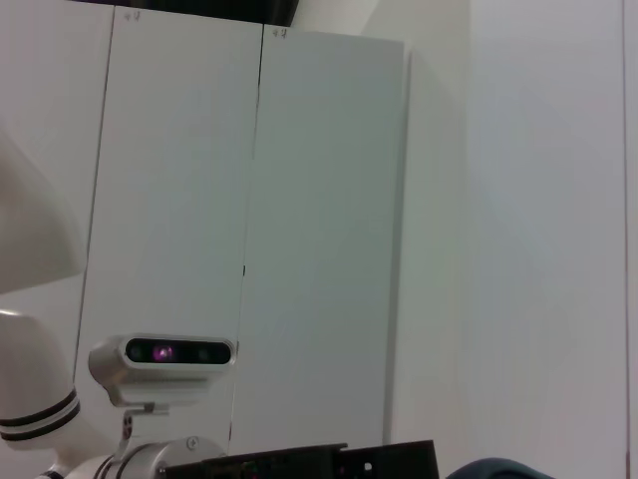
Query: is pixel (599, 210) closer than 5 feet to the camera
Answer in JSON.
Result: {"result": true}
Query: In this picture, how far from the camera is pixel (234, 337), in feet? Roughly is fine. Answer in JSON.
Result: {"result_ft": 5}
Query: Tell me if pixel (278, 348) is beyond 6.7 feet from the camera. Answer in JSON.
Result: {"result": false}
